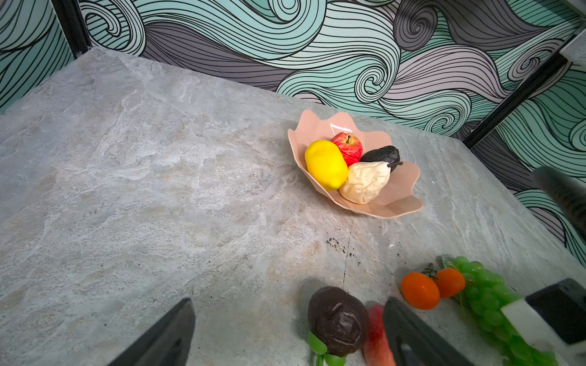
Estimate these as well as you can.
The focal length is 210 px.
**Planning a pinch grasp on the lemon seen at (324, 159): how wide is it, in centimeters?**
7.6 cm

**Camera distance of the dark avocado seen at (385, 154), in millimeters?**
360 mm

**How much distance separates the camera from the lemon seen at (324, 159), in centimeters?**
30.8 cm

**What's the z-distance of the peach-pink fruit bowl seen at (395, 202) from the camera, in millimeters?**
351 mm

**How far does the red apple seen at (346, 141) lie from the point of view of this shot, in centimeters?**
36.7 cm

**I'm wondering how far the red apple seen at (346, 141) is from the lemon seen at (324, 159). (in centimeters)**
8.6 cm

